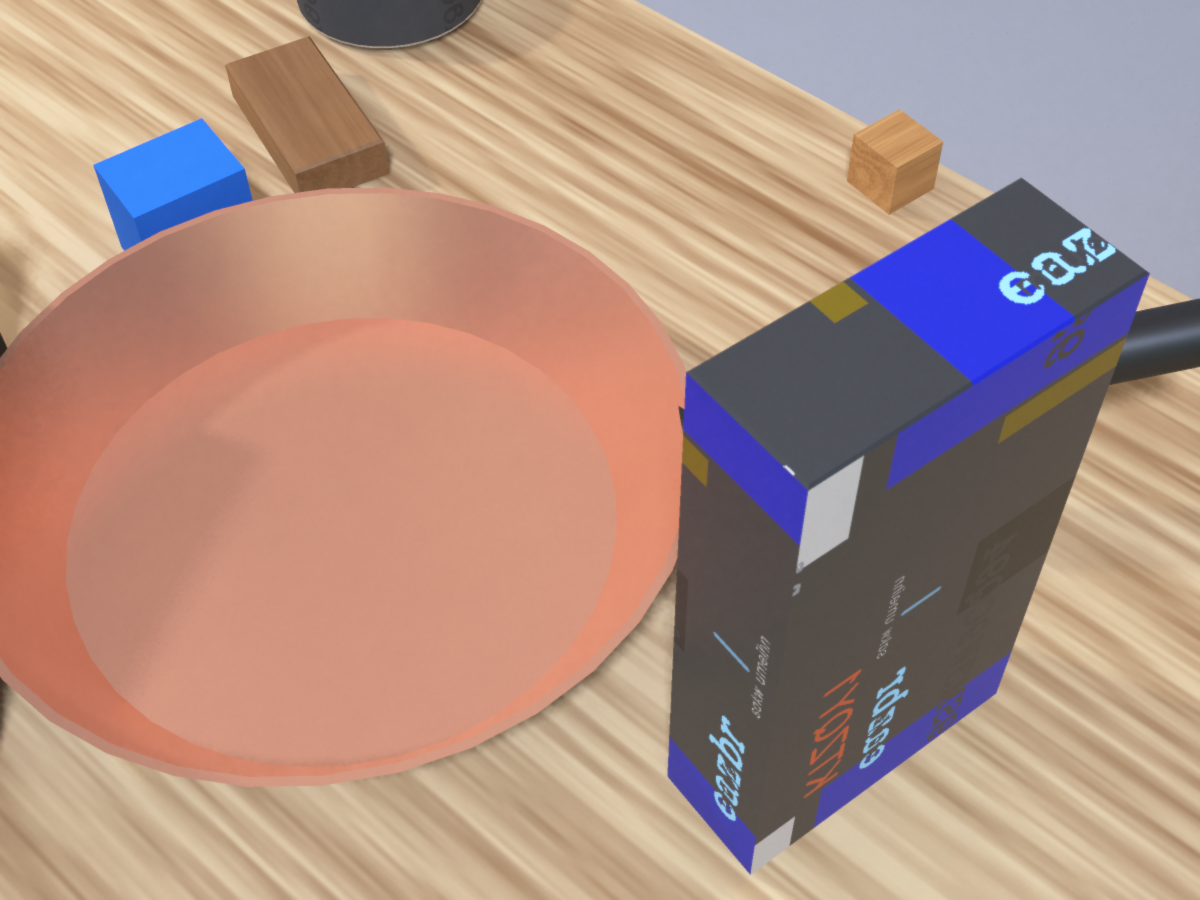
### Which sits further from the lens, the box at pixel x=879, y=508 or the block at pixel x=307, y=118?
block

### Which sits further from the lens, the surface at x=363, y=234 or the surface at x=730, y=771?
surface at x=363, y=234

### Which sits further from the lens, the surface at x=63, y=533 or the surface at x=1016, y=238?
surface at x=63, y=533

### Tell me the distance between the pan at pixel x=344, y=484 and the box at pixel x=879, y=508. I need it in millimetres. Number only.
254

### Depth to the surface at x=275, y=416, please. I need it in millimetres. Number only.
573

### Distance of the pan at pixel x=344, y=484 from the lens? I need it in millimetres. Number only.
554

